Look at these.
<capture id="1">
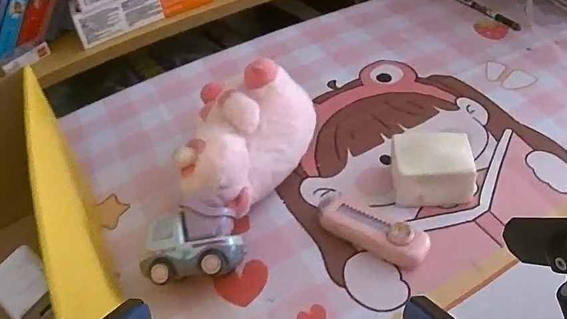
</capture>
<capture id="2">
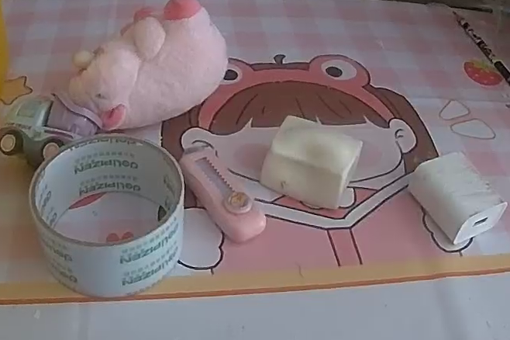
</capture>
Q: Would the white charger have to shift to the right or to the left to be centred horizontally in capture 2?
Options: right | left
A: left
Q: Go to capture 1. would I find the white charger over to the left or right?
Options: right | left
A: left
